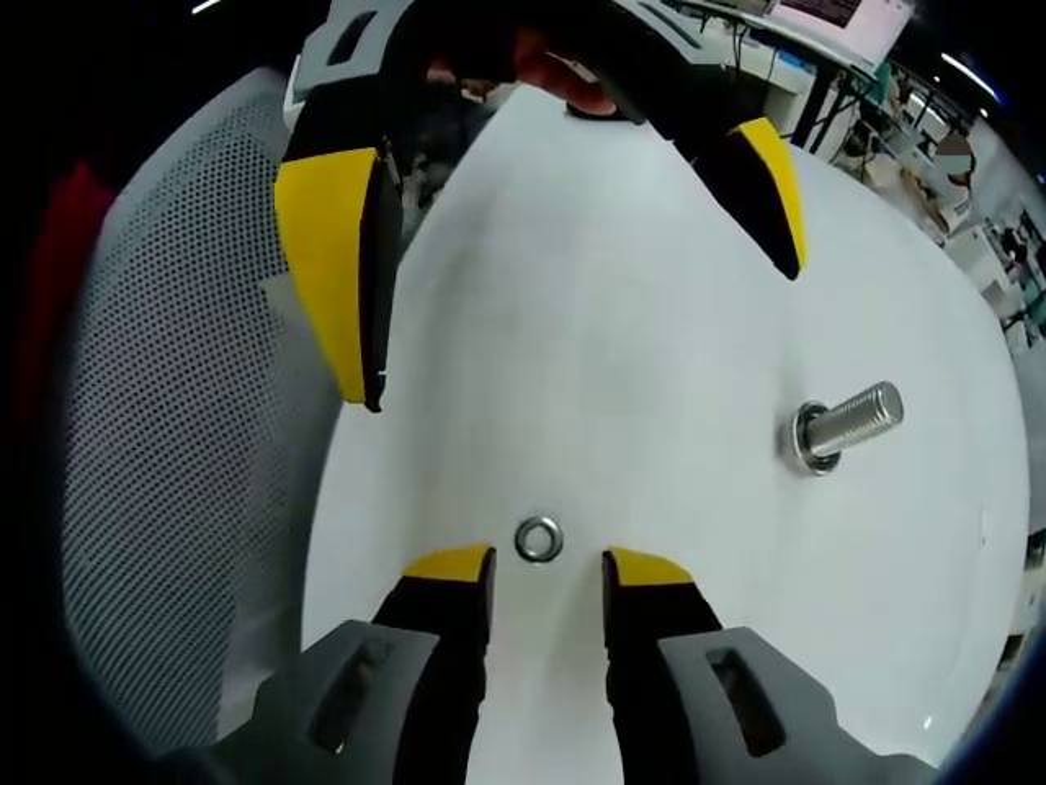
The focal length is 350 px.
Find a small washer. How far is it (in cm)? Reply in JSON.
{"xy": [540, 556], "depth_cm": 13.1}
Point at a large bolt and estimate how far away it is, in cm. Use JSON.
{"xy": [822, 432], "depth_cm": 11.3}
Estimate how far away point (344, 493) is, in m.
0.14
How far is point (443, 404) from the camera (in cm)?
15.6
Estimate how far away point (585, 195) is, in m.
0.20
